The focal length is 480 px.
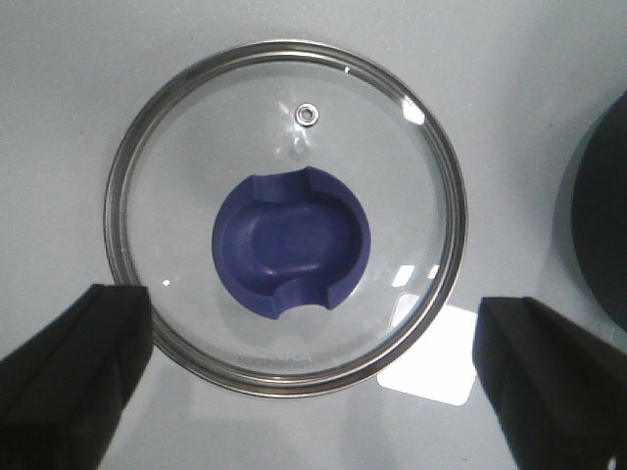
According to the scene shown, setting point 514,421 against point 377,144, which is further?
point 377,144

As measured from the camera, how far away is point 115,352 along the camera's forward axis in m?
0.09

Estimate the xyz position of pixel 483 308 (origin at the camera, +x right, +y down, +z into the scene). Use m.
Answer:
(0.036, 0.020, 0.102)

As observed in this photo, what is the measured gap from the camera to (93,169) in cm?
23.4

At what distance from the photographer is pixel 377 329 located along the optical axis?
253mm

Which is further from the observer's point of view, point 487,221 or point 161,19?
point 487,221

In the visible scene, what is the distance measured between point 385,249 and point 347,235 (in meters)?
0.06

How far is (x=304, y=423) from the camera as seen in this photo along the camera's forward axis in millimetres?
256

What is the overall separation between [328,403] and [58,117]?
0.20m

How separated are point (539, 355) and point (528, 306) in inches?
0.56

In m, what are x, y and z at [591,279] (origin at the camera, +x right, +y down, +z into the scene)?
(0.142, 0.034, 0.248)

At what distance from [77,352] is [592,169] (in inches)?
9.24

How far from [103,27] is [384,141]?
0.474 ft

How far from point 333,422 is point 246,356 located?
2.33 inches

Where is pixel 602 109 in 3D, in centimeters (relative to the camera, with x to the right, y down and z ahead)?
(14.8, -5.3, 24.8)

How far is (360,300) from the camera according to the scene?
251mm

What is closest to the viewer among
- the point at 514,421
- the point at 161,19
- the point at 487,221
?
the point at 514,421

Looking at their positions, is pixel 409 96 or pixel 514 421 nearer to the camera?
pixel 514 421

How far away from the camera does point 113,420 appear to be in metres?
0.08

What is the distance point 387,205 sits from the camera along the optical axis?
246 mm

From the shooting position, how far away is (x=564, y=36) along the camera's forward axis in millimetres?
242

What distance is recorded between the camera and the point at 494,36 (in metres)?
0.24

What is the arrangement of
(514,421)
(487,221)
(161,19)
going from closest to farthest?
(514,421), (161,19), (487,221)
